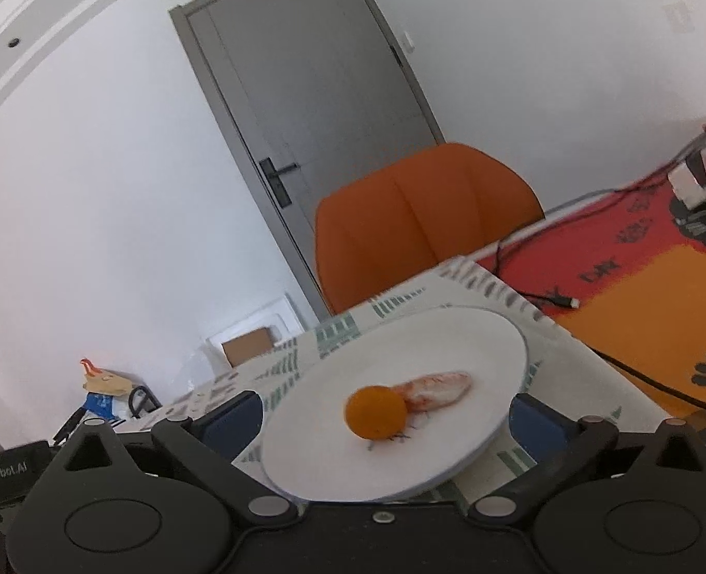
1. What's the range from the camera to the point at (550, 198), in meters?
Looks like 1.055m.
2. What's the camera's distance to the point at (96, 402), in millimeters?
I'd estimate 1559mm.
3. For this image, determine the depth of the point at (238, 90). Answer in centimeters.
That's 150.7cm.
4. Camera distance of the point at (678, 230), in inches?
Depth: 12.3in.
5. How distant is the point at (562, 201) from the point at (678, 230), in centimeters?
approx 76.6cm
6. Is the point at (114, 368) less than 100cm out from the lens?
No
